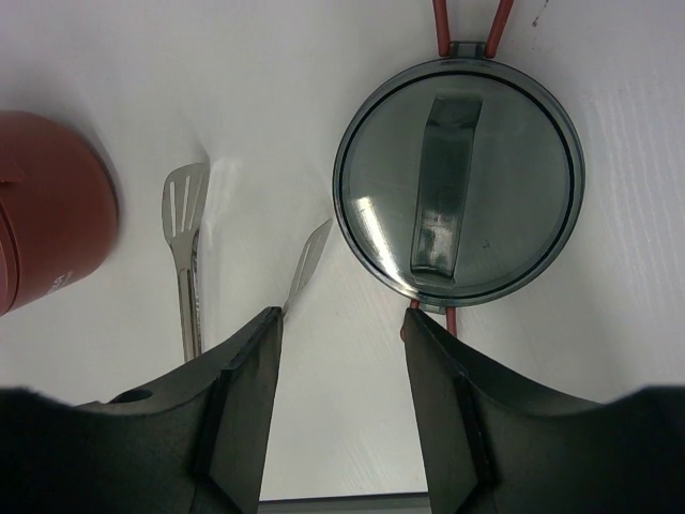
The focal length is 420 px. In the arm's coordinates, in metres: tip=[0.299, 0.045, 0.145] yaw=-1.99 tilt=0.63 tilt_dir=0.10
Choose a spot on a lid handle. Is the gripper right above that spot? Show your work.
Lid handle: pixel (455, 112)
Spot straight below the gripper: (413, 231)
Offset right in the image ≈ 0.023 m
Offset up in the image ≈ 0.069 m
Image right, in the arm's axes = (cos(yaw), sin(yaw)) = (cos(-1.99), sin(-1.99)) = (-0.407, -0.913)
Image up, in the arm's axes = (-sin(yaw), cos(yaw)) = (0.913, -0.407)
Move = offset right * image right + offset up * image up = 0.023 * (-0.407, -0.913) + 0.069 * (0.913, -0.407) = (0.054, -0.049) m
Goal = tip + move = (0.299, 0.045) + (0.054, -0.049) = (0.353, -0.004) m
Length of the move = sqrt(0.054^2 + (-0.049)^2) = 0.073 m
Lined up (within 0.02 m)? 0.073 >= 0.02, so no
